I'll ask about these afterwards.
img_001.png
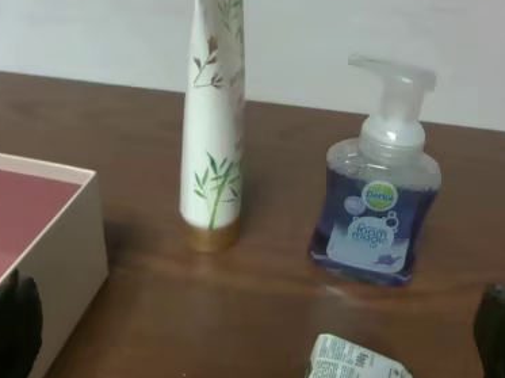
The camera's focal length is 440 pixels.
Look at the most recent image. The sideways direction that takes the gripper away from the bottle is left.
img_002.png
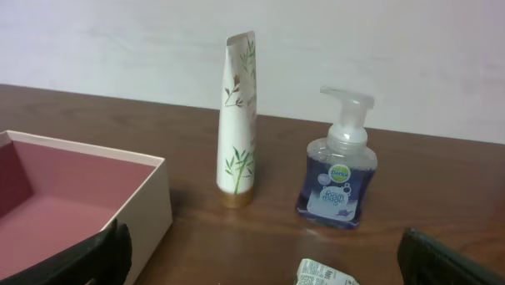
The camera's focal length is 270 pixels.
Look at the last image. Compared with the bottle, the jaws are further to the left in the image.
